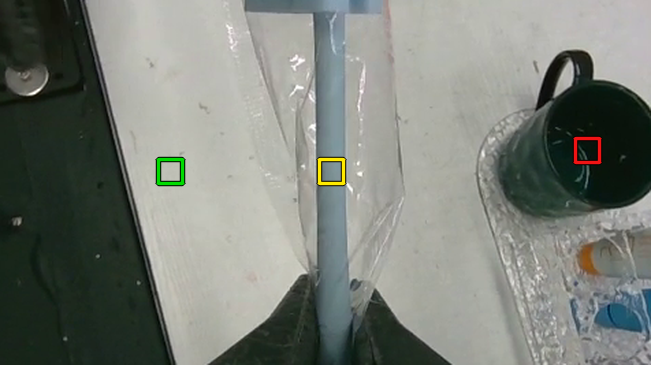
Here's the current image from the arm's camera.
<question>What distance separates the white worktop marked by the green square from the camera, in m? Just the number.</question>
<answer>0.402</answer>
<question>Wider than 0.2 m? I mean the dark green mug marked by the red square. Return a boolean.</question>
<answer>false</answer>
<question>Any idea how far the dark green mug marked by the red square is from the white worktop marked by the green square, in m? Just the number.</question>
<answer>0.327</answer>
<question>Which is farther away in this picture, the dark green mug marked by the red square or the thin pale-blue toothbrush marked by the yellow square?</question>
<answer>dark green mug</answer>
